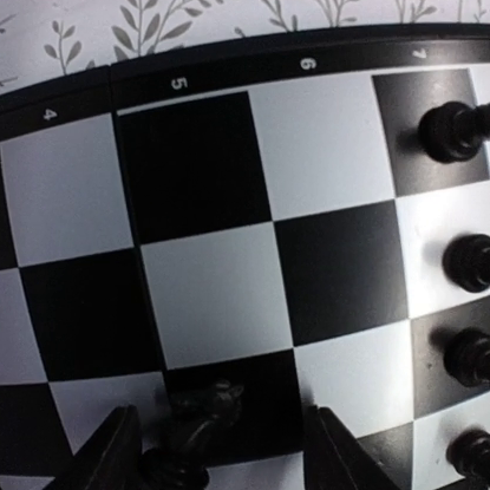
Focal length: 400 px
<question>Is the board @ column 143, row 230 on the gripper's line, within 2 centimetres?</question>
<answer>no</answer>
<question>Is the small black pawn @ column 476, row 262 on the gripper's line, within 3 centimetres?</question>
<answer>no</answer>
<question>After going 1 centimetre forward, am I still short of the board @ column 143, row 230?</question>
<answer>yes</answer>
<question>What's the approach distance from the fingertips to the small black pawn @ column 476, row 262? (in centimeters)</question>
<answer>1.3 centimetres</answer>
